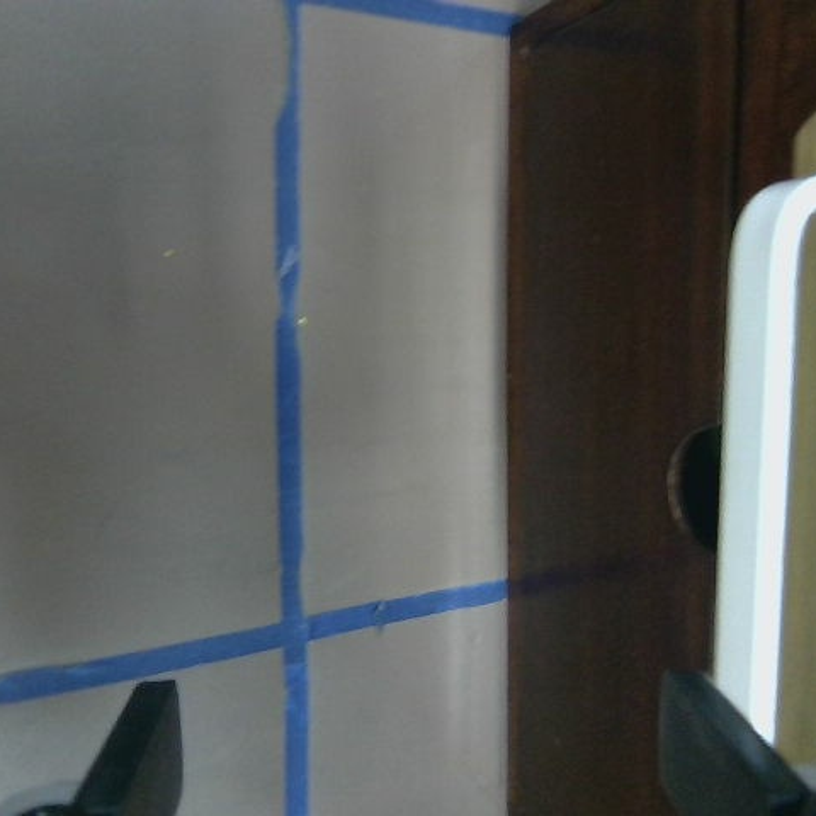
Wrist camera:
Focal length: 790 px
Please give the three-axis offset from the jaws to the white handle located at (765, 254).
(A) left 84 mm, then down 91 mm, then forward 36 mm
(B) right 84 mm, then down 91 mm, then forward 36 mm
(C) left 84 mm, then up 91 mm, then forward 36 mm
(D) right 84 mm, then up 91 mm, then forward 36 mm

D

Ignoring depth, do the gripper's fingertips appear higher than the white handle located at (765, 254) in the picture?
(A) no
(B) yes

A

